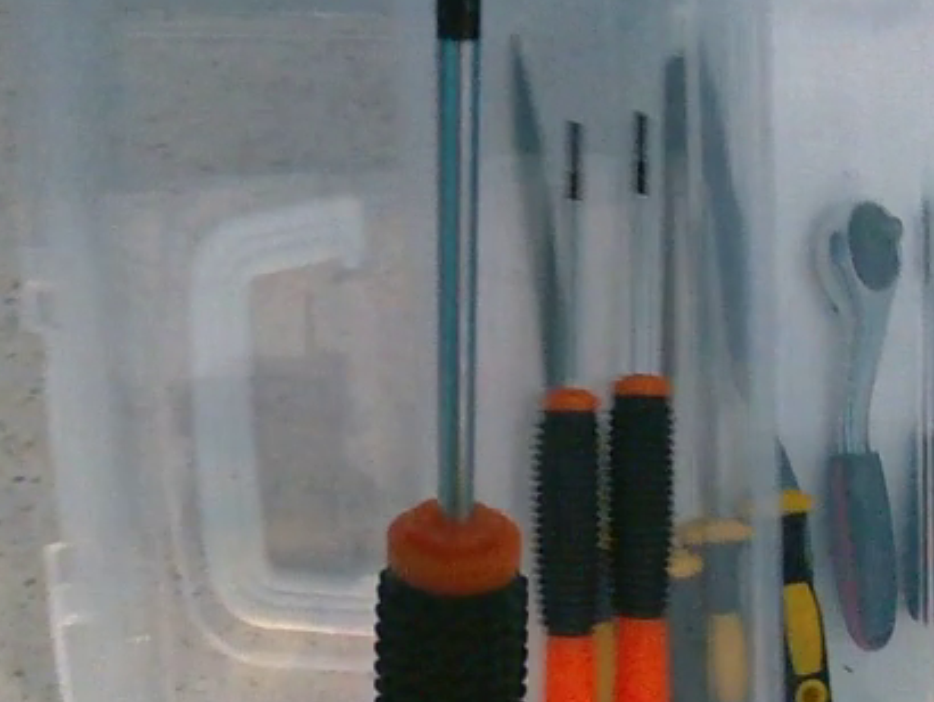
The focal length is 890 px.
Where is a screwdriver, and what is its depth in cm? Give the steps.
Position in the image: (643, 472)
Edges: (608, 452), (670, 452)
Size in pixels = 670 − 608 = 62 px
Actual size ≈ 1.2 cm
Depth = focal length × actual size / size in pixels = 890 × 1.2 / 62 = 17.2 cm
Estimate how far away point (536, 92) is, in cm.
28.0
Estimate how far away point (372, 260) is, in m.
0.273
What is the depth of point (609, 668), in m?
0.172
